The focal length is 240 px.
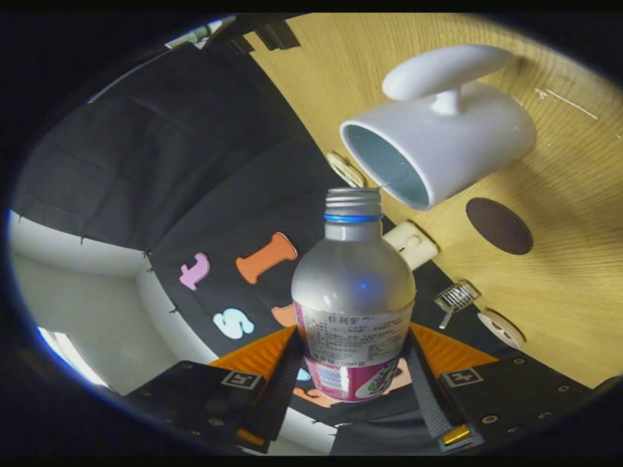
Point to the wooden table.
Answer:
[600,263]

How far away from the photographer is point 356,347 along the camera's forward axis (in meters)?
0.097

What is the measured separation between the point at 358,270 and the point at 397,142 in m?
0.060

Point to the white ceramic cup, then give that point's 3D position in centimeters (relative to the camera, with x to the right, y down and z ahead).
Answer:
[448,144], at (4.5, -3.5, 6.5)

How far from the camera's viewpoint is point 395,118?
0.068 metres

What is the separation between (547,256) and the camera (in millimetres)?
129

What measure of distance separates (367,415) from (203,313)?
3.263ft

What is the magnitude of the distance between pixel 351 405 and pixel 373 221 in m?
1.144

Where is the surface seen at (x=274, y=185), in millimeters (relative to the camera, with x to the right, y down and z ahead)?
(-162, -237, 1003)

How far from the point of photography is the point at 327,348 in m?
0.103

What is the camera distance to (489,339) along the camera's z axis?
2.237ft

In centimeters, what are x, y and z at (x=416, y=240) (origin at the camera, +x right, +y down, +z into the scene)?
(23.6, 1.7, 49.6)

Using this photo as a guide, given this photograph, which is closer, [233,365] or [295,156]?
[233,365]

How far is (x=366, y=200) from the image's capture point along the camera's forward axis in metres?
0.100

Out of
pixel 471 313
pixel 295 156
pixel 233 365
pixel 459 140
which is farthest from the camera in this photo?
pixel 295 156

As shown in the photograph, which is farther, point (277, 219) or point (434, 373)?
point (277, 219)

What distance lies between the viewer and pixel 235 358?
0.095m

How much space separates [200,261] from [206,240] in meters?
0.130

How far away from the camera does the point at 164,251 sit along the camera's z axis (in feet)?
3.691
